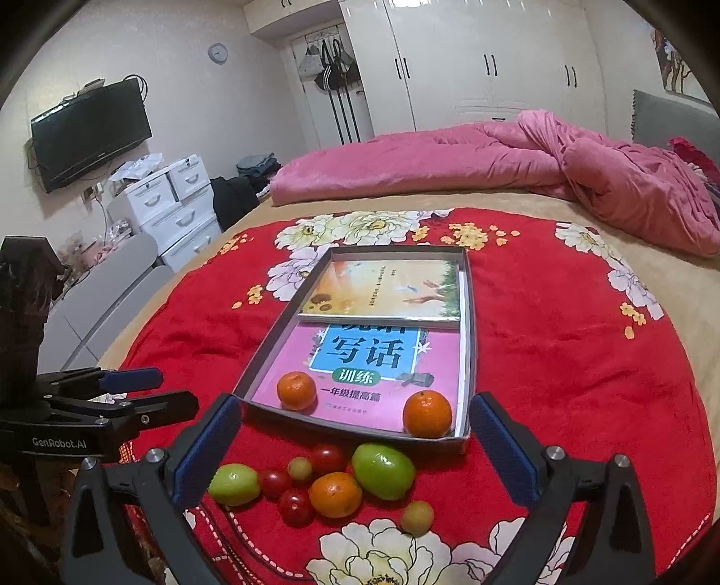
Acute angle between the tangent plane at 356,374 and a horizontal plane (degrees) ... 2
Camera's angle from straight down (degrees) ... 52
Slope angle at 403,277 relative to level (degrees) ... 2
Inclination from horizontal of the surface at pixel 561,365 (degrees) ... 0
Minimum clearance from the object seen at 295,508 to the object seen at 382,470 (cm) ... 4
